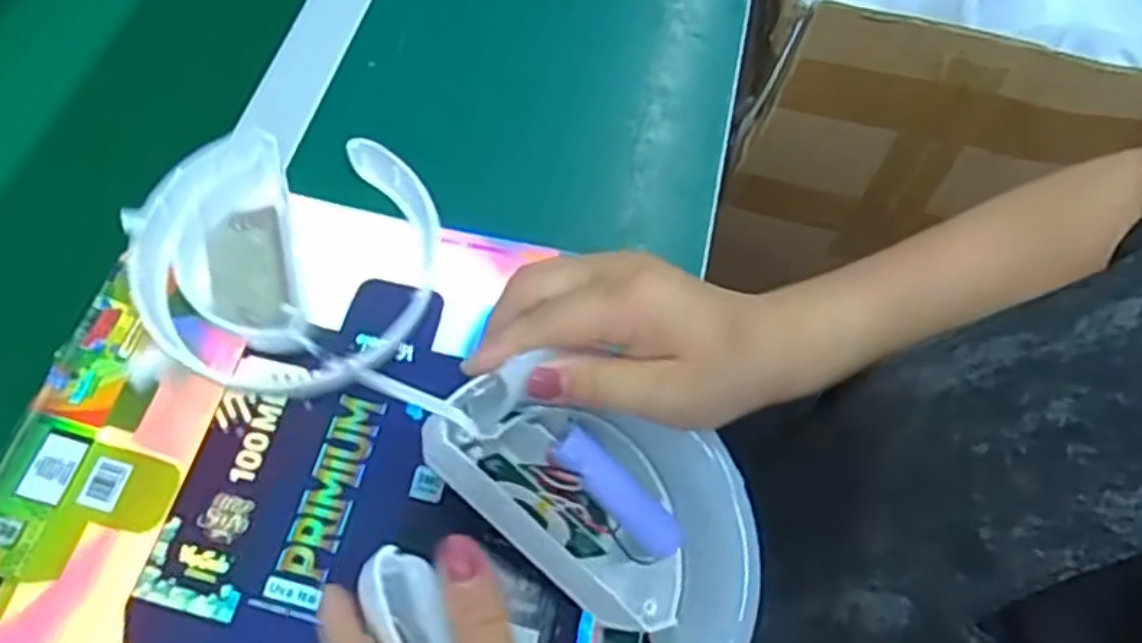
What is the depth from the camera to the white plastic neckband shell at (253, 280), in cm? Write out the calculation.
Edge pixels: (124, 258), (438, 258)
Real span across the line of sight ≈ 16.7 cm
Span in pixels = 438 - 124 = 314 px
Focal length ≈ 850 px
Depth = focal length × real span / span in pixels = 850 × 16.7 / 314 = 45.2 cm
